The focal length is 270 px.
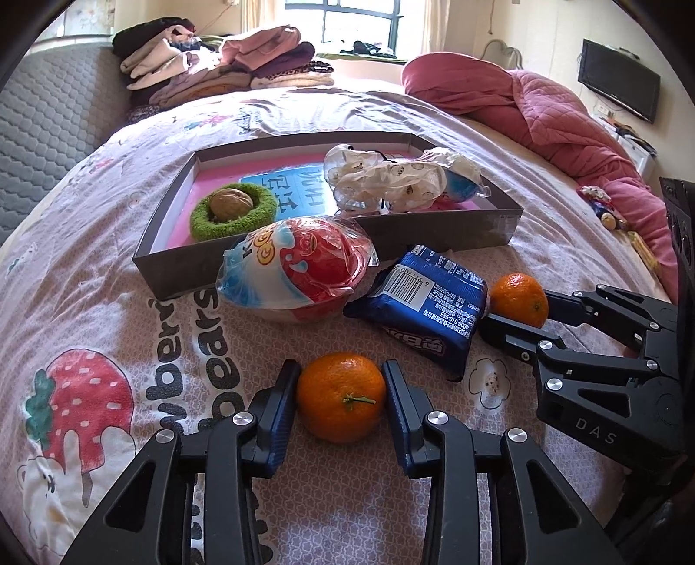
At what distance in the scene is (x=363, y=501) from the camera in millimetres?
89

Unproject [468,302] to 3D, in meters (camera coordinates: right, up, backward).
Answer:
(0.065, -0.002, -0.128)

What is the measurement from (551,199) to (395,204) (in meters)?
0.301

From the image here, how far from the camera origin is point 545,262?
194mm

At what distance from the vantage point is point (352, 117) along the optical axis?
46.0cm

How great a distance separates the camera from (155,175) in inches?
10.64

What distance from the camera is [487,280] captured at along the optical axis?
6.84 inches

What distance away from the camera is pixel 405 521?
8.1cm

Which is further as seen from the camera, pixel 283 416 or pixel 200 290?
pixel 200 290

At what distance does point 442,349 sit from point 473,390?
3.1 centimetres

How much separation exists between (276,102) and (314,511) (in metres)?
0.766

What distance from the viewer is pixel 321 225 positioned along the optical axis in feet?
0.375

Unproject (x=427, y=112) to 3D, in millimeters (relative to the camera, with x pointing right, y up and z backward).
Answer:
(213, 471, -539)

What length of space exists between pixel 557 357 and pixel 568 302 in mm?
64

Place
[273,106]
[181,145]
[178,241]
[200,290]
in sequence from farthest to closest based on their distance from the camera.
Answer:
[273,106]
[181,145]
[178,241]
[200,290]

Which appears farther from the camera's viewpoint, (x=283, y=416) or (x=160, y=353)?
(x=160, y=353)

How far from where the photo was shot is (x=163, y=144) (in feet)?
1.207

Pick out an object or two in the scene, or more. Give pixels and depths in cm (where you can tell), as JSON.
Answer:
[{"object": "bed", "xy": [109, 330]}, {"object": "green fuzzy ring", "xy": [235, 213]}, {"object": "mandarin", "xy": [341, 397], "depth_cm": 9.4}, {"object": "red-and-white wrapped bowl", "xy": [298, 272], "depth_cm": 10.5}, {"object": "crumpled white plastic bag", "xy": [382, 178], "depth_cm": 16.6}, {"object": "pink quilt", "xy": [543, 100]}]
